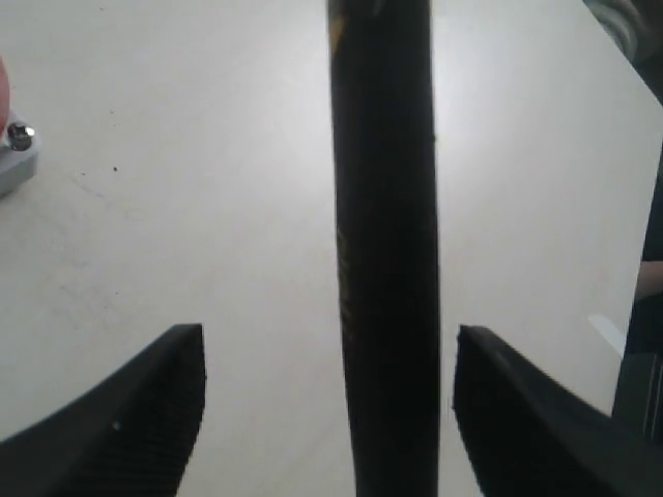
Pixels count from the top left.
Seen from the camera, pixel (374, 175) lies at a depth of 8 centimeters.
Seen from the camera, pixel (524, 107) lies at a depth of 44 centimeters.
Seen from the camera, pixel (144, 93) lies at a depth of 25 centimeters.
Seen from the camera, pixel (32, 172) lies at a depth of 20 centimeters.
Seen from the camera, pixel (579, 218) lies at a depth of 43 centimeters.
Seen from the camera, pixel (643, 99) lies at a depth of 60 centimeters.
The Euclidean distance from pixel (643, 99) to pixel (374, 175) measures 65 centimeters.
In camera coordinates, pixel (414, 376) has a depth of 9 centimeters.
